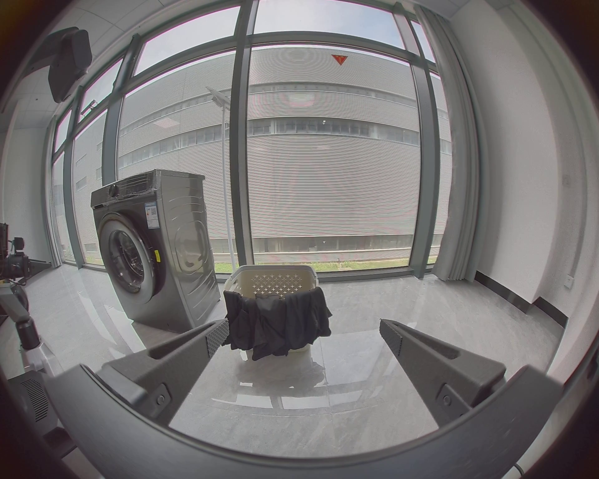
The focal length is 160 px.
Prompt: Work out how far the point at x=250, y=162 is from the camera's viewpoint.
A. 108cm
B. 59cm
Response: A

Prompt: Where along the depth axis is the point at x=385, y=218, counting from the camera?
A. 250cm
B. 123cm
Response: B

Prompt: How far apart are the point at x=282, y=200 and the point at x=250, y=162 in real space, point to point?
A. 37cm
B. 76cm
Response: A

Prompt: What's the spatial distance between the point at x=370, y=276 and the point at x=385, y=218?
A. 101cm
B. 25cm
C. 50cm
Response: C

Prompt: Using depth, how far is the point at x=208, y=310 from the point at x=224, y=197?
A. 157cm
B. 111cm
C. 79cm
Response: C

